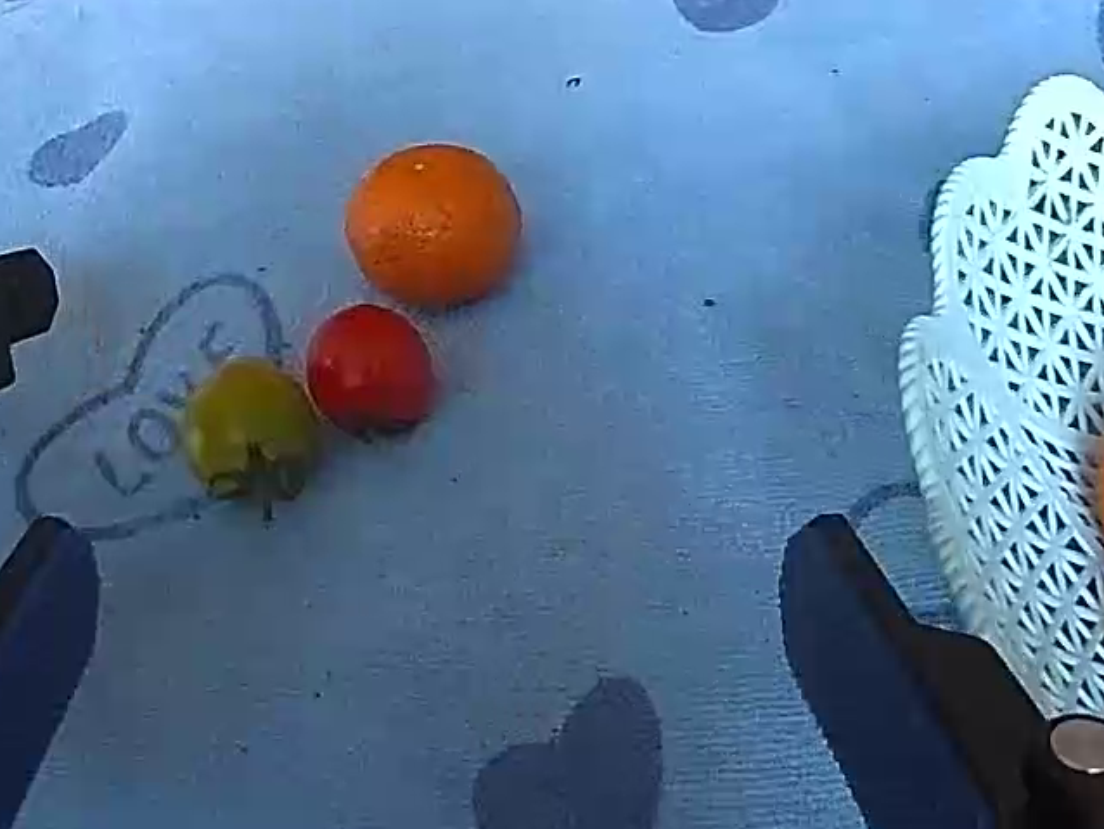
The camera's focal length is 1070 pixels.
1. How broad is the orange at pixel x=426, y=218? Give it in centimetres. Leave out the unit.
3.9
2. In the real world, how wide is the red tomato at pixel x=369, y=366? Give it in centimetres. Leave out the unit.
2.6
